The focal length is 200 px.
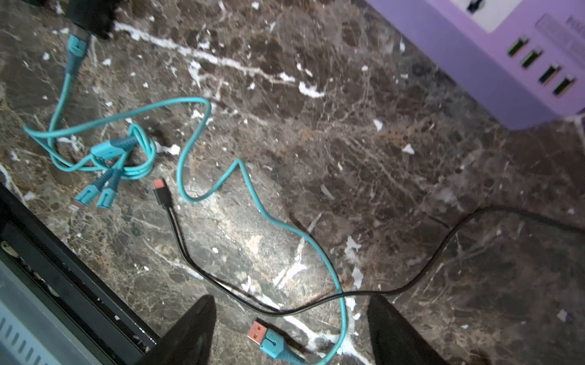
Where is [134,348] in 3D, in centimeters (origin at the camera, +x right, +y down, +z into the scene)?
(-14.8, 14.3, 19.5)

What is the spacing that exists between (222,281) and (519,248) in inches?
8.94

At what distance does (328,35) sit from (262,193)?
0.415 ft

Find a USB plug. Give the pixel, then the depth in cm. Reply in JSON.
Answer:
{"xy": [269, 341], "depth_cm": 16.5}

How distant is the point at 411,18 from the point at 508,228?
15.2 centimetres

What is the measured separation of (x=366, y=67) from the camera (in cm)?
15.5

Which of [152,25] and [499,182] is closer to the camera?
[499,182]

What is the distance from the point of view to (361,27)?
0.506ft

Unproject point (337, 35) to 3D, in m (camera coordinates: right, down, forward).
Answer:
(0.037, -0.109, 0.157)

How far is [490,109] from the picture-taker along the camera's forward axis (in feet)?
0.46

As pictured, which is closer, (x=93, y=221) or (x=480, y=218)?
(x=480, y=218)

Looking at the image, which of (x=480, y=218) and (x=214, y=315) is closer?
(x=214, y=315)

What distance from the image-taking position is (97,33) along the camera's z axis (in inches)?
7.05

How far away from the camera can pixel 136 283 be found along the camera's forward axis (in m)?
0.19

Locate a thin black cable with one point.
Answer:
(178,240)

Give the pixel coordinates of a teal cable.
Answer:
(195, 100)

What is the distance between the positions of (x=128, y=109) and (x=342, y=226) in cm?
21.3

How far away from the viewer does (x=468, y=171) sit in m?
0.15

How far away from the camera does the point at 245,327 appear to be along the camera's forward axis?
178mm

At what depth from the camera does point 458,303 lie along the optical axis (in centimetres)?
15.2
